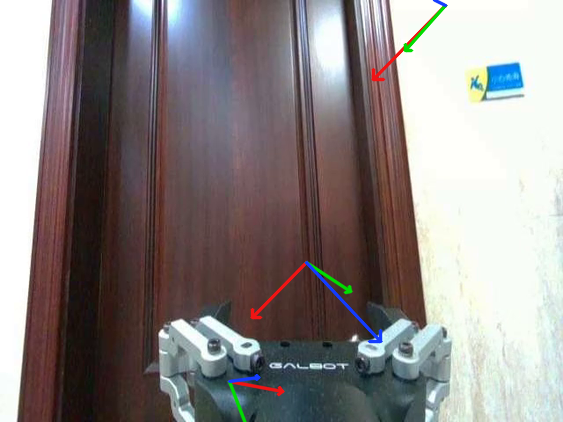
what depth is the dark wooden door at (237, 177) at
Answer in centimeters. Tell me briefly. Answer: It's 74.0 cm away.
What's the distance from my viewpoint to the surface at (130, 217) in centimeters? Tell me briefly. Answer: Around 73.5 cm.
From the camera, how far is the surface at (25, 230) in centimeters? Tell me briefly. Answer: Its depth is about 67.2 cm.
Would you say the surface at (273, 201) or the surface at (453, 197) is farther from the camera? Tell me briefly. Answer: The surface at (273, 201) lies farther out.
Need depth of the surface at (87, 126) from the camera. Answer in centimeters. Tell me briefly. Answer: 70.3 cm, roughly.
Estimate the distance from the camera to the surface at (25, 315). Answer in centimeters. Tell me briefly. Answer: It's 61.9 cm away.
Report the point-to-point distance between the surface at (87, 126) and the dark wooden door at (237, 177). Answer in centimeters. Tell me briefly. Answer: Estimated: 38.1 cm.
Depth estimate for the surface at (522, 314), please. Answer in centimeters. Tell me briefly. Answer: Depth: 56.0 cm.
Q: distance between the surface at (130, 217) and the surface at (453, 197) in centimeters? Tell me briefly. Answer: I'd say 76.9 cm.
